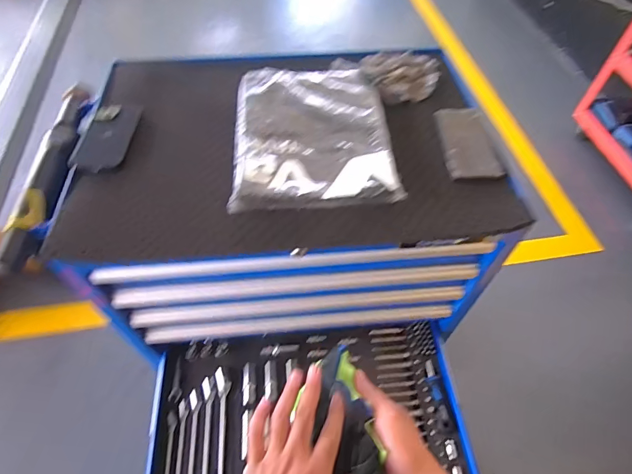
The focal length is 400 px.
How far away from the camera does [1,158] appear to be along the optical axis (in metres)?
1.94

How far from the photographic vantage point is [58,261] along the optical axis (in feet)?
1.71

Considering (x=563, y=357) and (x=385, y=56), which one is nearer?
(x=385, y=56)

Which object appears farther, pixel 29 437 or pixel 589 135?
pixel 589 135

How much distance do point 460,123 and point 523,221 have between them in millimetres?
215

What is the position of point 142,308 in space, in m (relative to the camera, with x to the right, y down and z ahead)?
(-0.297, 0.123, 0.679)

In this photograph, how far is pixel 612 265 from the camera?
5.384ft

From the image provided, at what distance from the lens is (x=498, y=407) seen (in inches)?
72.21

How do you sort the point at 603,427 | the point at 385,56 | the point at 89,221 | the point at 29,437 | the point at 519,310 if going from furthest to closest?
the point at 519,310
the point at 603,427
the point at 29,437
the point at 385,56
the point at 89,221

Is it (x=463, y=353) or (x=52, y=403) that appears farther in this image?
(x=463, y=353)

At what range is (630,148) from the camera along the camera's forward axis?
6.031 ft

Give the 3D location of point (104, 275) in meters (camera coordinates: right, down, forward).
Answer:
(-0.308, 0.056, 0.578)

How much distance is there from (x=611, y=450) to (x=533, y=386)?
33.5cm

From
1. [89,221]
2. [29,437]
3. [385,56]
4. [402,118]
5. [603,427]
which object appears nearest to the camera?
[89,221]

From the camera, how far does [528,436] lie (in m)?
1.73

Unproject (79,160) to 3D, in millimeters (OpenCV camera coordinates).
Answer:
(-362, -117, 606)

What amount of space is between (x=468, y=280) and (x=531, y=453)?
4.728ft

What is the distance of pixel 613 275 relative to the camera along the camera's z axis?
1627 mm

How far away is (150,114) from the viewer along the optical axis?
0.69 metres

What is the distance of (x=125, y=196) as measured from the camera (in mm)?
589

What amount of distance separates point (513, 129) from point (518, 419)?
1.42 metres

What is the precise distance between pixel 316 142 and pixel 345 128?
5.4cm

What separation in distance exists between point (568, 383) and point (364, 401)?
1695 mm
